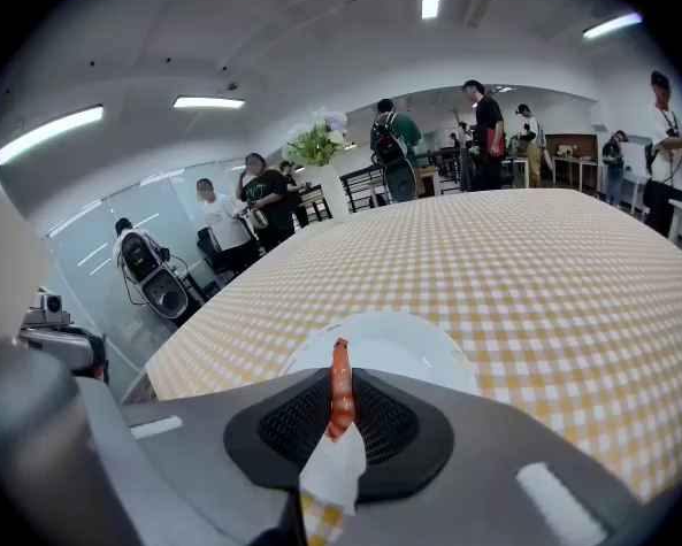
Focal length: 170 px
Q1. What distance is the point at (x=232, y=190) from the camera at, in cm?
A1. The point at (x=232, y=190) sits about 320.4cm away.

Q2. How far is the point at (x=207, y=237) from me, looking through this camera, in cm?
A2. Close to 252.5cm.

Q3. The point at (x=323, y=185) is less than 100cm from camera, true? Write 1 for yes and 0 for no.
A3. 1

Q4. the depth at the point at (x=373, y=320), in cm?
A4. That's 16.8cm.

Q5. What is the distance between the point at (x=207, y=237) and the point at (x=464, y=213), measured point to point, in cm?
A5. Straight line: 340.1cm.

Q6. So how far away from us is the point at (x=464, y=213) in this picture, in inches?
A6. Roughly 14.3in from the viewpoint.

